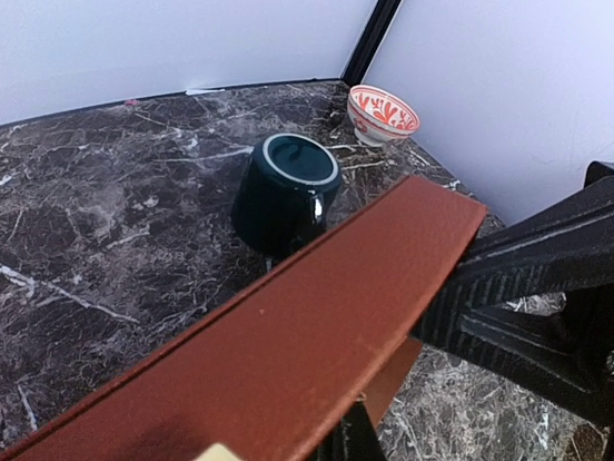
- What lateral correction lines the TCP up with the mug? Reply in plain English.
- Probably 3 cm to the left.
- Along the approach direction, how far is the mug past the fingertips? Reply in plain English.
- About 22 cm, forward only.
